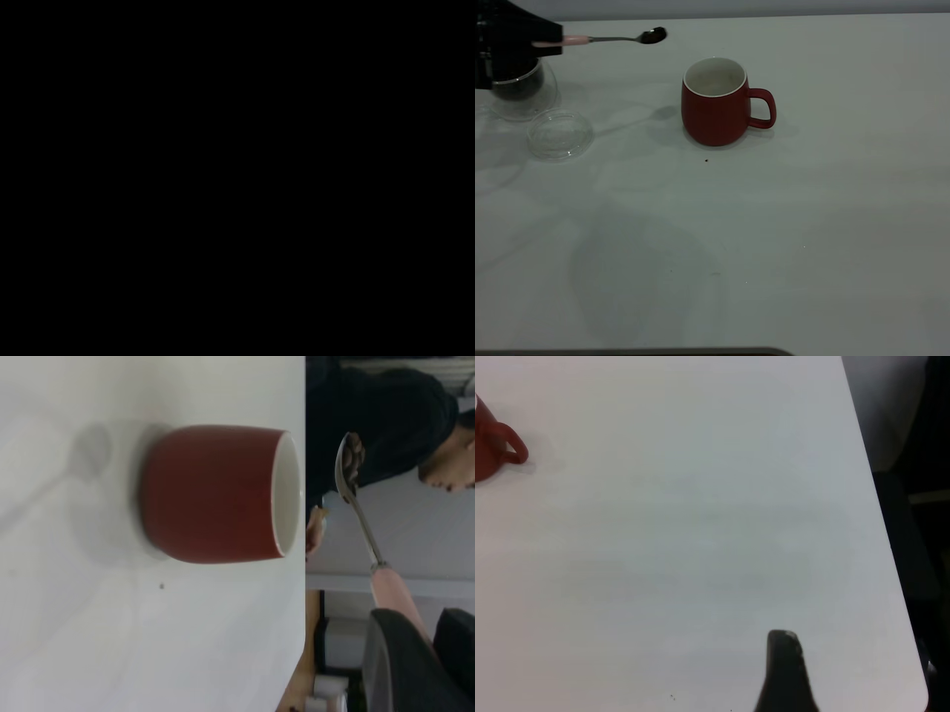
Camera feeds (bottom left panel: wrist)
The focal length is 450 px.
8 in wide hole, the red cup at x=216, y=492 pass or not
(yes/no) Yes
